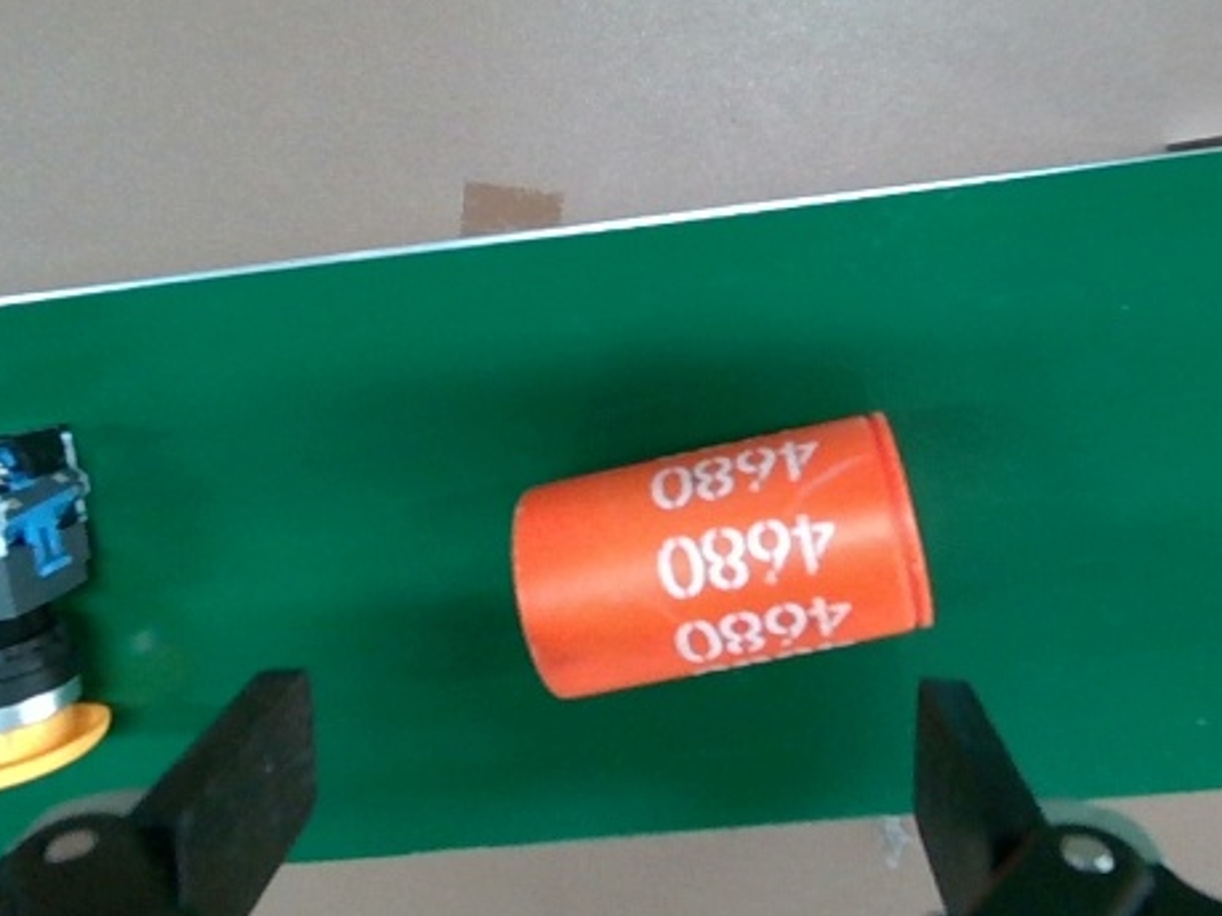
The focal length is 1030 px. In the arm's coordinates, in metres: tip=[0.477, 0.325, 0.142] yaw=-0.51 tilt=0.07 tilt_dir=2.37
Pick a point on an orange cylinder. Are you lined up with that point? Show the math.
Orange cylinder: pixel (717, 555)
Going straight down, the gripper lands at: (640, 640)
Gap right in the image ≈ 0.014 m
Gap up in the image ≈ 0.016 m
Image right, in the arm's axes = (cos(yaw), sin(yaw)) = (cos(-0.51), sin(-0.51)) = (0.873, -0.488)
Image up, in the arm's axes = (-sin(yaw), cos(yaw)) = (0.488, 0.873)
Move = gap right · image right + gap up · image up = 0.014 · (0.873, -0.488) + 0.016 · (0.488, 0.873) = (0.020, 0.007) m
Goal = tip + move = (0.477, 0.325) + (0.020, 0.007) = (0.497, 0.332) m
Distance to move = √(0.020² + 0.007²) = 0.021 m
Lined up (within 0.02 m)? 0.021 ≥ 0.02, so no
